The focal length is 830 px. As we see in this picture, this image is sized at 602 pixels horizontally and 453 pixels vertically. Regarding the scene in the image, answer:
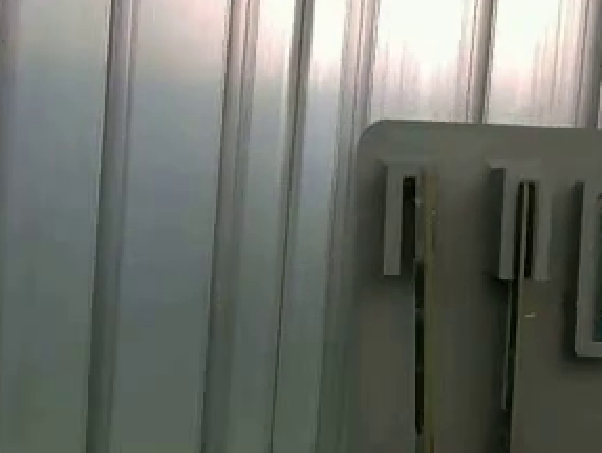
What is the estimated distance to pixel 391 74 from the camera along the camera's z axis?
0.918 ft

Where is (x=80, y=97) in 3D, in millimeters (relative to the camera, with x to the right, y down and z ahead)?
(-73, -43, 288)

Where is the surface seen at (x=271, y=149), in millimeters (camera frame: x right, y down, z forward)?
(-9, -26, 284)

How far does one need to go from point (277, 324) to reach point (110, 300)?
0.189 feet

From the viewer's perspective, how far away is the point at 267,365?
0.286 metres

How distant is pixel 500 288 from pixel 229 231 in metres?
0.094

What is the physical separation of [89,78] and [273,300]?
0.097 meters

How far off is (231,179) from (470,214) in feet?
0.269

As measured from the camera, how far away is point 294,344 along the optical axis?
28.5 cm

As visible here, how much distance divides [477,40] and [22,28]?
153 mm

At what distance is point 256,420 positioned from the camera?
287 mm

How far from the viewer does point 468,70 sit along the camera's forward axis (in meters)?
0.278

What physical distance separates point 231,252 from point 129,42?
7.9cm

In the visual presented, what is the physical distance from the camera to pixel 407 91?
0.279m

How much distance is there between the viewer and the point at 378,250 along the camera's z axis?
0.275m

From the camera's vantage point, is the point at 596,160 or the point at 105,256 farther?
the point at 105,256

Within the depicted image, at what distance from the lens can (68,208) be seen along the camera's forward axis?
289 mm

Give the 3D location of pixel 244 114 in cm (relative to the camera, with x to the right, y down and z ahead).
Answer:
(-1.9, -3.8, 28.5)

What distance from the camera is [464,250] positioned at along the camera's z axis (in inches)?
10.67
